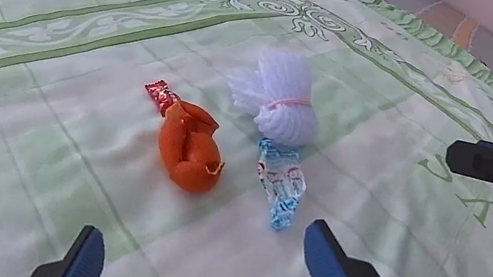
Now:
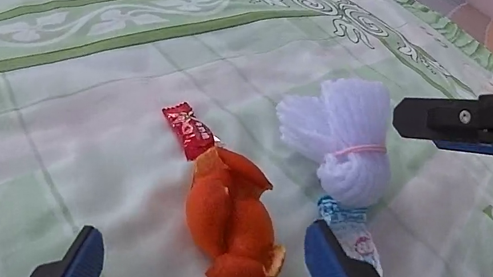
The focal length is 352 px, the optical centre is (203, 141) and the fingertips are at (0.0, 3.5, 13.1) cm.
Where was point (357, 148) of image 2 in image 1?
[283, 100]
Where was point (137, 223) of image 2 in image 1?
[125, 154]
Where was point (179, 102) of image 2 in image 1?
[157, 80]
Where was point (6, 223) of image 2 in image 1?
[33, 155]
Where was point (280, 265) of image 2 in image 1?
[220, 169]
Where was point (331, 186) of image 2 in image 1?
[263, 126]
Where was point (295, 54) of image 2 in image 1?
[254, 46]
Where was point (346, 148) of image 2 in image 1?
[275, 101]
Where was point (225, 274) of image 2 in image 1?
[181, 172]
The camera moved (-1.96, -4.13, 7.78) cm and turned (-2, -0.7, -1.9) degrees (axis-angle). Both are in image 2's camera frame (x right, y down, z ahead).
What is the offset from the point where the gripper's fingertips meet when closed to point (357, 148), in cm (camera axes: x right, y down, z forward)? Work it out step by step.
Same point in image 1: (283, 100)
Lens distortion: too large to triangulate
Depth ≈ 18.0 cm
Right of the camera ≈ 8.4 cm
Down from the camera ≈ 0.4 cm
From the fingertips = (right, down, depth) - fingertips = (8.4, 0.4, 18.0) - (0.0, 3.5, 13.1) = (8.4, -3.1, 4.9) cm
Between the fingers? no
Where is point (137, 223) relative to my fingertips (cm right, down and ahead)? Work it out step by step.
Same point in image 1: (125, 154)
Lens distortion: small
Without the rotation = (125, 154) rotated by (2, 0.7, 1.9) degrees = (129, 139)
Parallax in y = 139 - 223 = -84 px
Pixels from centre = 139 - 141 = -2 px
Depth = (focal length · move down - pixels from centre · move ahead) / parallax = (352 · (-4.13) - (-2) · 7.78) / (-84) = (-1453.76 - (-15.56)) / (-84) = -1438.2 / (-84) = 17.1 cm
Right of the camera ≈ -3.3 cm
Down from the camera ≈ 4.1 cm
From the fingertips = (right, down, depth) - fingertips = (-3.3, 4.1, 17.1) - (0.0, 3.5, 13.1) = (-3.3, 0.6, 4.0) cm
Between the fingers? no
